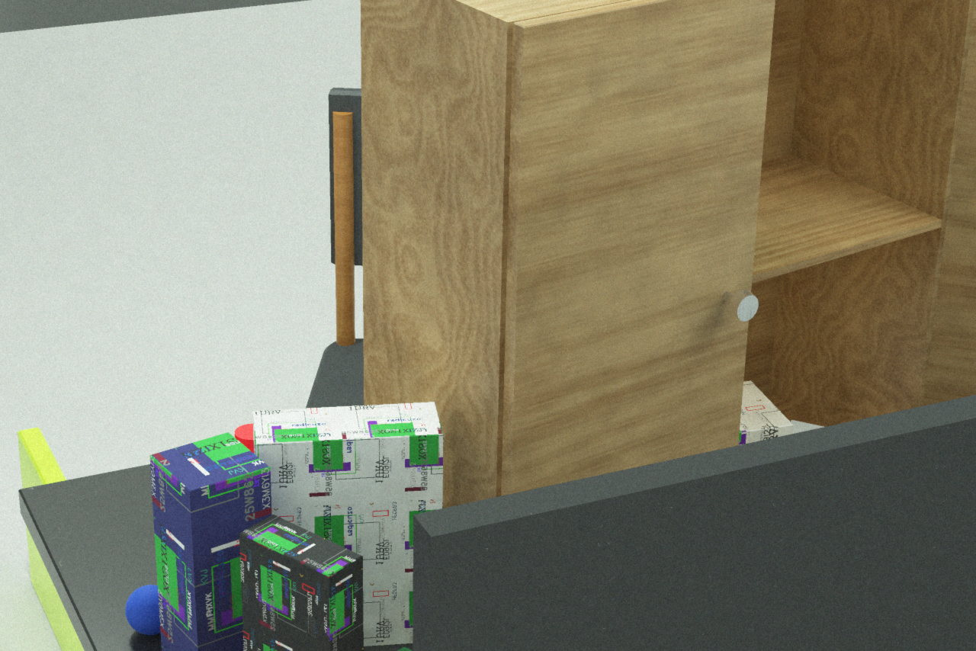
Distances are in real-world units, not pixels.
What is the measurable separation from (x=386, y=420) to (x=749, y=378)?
23.12 inches

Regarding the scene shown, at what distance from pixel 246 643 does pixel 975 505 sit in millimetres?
774

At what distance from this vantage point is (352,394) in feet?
9.235

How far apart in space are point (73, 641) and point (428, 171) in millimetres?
1517

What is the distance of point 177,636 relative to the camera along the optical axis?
1.654m

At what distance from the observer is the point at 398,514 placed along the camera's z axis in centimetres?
166.5

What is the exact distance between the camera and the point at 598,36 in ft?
5.019

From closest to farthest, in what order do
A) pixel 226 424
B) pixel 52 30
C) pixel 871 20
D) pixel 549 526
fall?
pixel 549 526 → pixel 871 20 → pixel 226 424 → pixel 52 30

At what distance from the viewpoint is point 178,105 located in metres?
5.286

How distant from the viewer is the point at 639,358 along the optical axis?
66.36 inches

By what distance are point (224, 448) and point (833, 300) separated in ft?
2.319

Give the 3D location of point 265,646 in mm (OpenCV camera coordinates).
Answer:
(-177, 255, 1589)

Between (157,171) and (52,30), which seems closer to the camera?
(157,171)

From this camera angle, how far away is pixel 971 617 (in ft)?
3.336

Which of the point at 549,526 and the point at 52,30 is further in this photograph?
the point at 52,30

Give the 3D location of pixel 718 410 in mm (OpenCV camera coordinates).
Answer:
(204, 75, 1769)

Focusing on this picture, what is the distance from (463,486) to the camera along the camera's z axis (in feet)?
5.605
